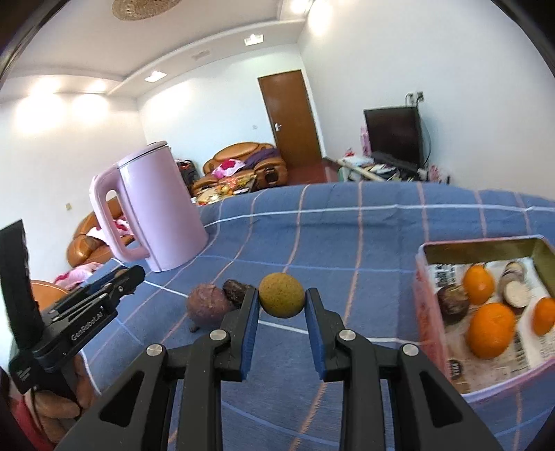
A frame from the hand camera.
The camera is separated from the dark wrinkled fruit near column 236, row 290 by 0.212 meters.
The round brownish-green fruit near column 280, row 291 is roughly 0.025 meters across.
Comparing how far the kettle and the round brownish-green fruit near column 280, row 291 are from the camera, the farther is the kettle.
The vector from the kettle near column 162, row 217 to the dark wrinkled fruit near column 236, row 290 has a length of 0.203 meters.
